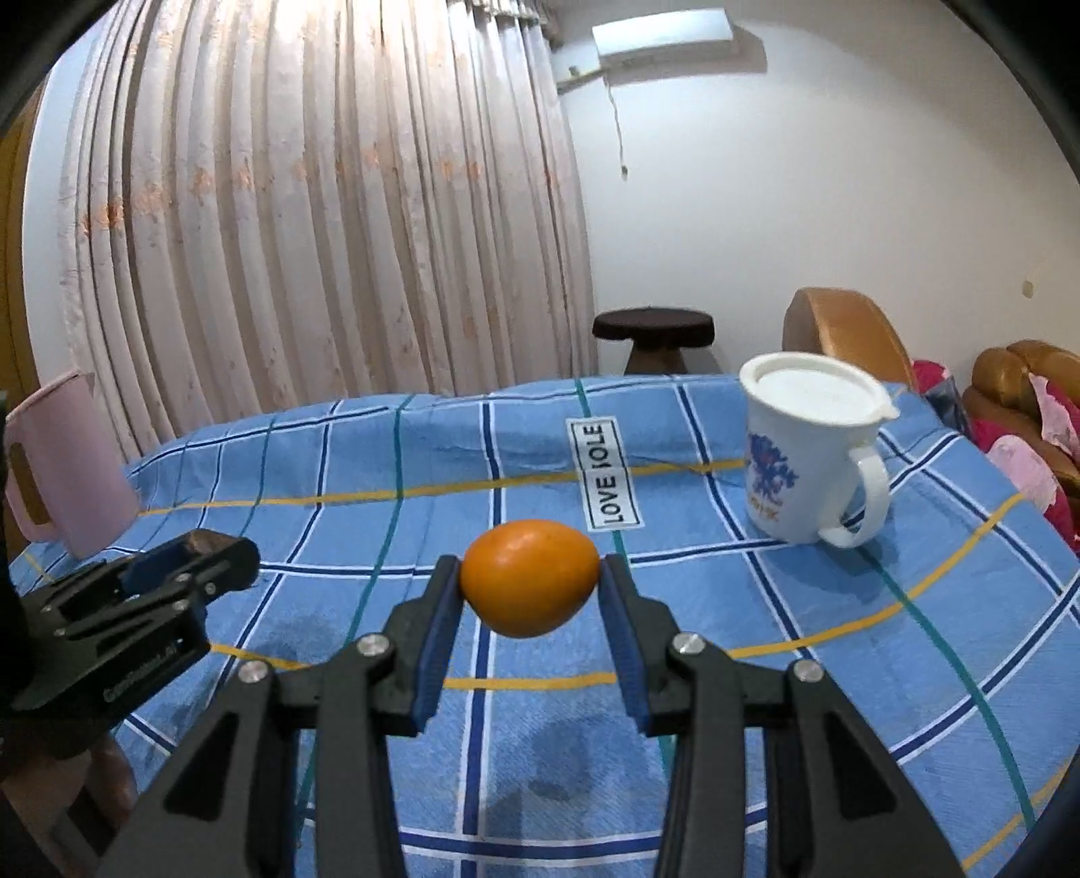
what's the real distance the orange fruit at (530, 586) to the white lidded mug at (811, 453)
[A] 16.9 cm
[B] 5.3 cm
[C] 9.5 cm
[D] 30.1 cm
A
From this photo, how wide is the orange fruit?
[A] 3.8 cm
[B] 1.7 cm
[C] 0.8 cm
A
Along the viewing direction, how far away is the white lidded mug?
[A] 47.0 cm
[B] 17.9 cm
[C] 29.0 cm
B
